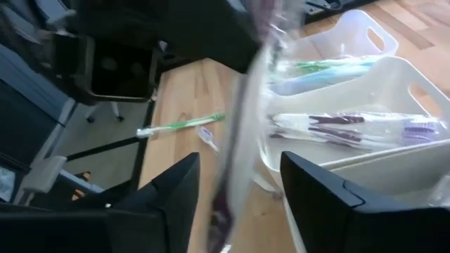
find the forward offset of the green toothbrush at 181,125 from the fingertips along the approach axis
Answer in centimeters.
33cm
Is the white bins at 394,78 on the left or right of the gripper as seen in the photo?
right
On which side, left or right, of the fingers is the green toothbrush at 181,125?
left
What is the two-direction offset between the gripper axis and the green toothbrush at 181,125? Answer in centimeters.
left: 9cm and down: 10cm
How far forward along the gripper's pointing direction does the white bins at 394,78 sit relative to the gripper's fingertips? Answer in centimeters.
20cm
